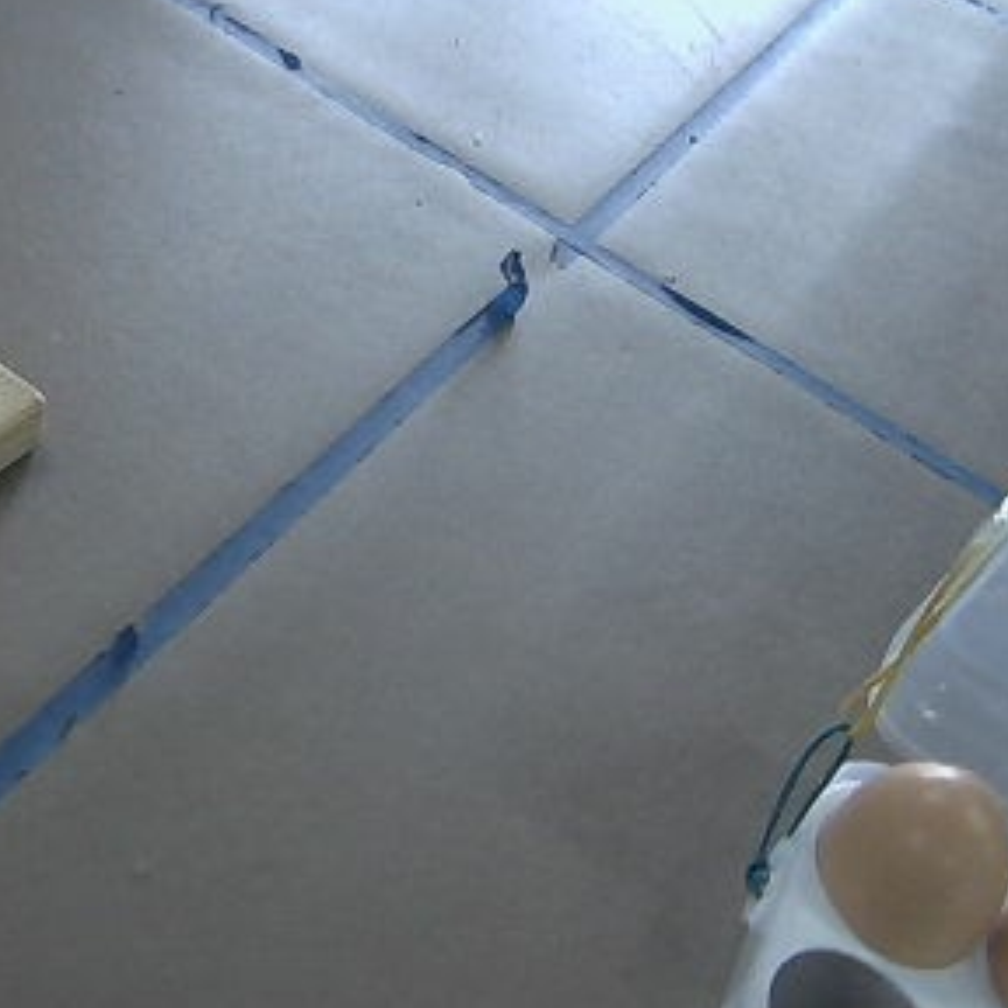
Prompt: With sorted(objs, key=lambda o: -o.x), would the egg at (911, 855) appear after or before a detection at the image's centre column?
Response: before

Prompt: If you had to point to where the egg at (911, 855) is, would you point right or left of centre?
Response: right

